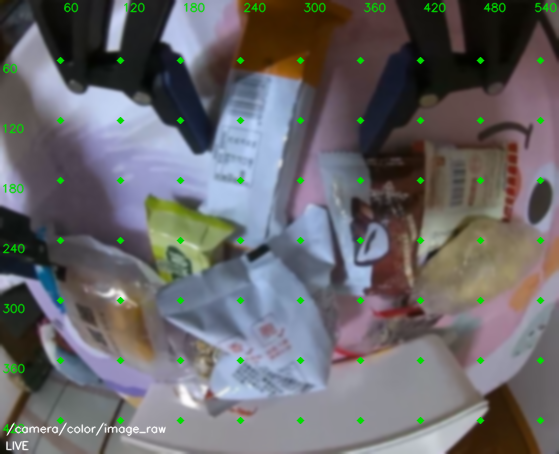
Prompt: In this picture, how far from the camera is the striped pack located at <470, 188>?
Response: roughly 109 millimeters

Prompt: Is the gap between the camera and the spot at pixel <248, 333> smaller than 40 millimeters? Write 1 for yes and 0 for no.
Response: 0

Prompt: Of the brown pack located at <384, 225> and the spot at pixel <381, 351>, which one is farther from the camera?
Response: the spot at pixel <381, 351>

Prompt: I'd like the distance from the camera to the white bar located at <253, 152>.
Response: roughly 103 millimeters

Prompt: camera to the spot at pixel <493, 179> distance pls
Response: roughly 106 millimeters

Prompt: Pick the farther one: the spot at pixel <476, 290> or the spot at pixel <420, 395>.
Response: the spot at pixel <420, 395>

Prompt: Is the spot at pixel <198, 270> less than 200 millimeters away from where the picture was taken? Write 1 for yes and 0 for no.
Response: 1

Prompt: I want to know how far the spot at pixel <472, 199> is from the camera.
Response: roughly 111 millimeters

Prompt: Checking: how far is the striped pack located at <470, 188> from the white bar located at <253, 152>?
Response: roughly 118 millimeters

